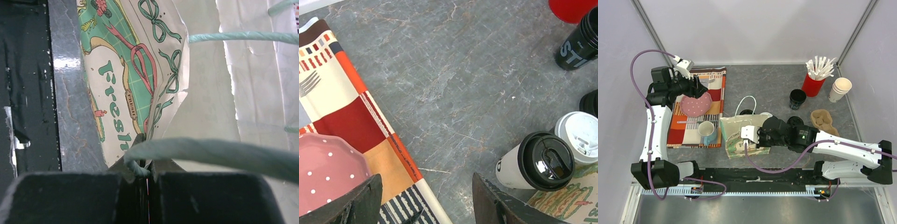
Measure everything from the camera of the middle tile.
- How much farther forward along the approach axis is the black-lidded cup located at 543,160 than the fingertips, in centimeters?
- 12.1cm from the fingertips.
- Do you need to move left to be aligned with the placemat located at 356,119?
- Yes
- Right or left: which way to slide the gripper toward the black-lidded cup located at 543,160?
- right
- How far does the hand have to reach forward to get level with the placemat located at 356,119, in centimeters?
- Something like 23.3cm.
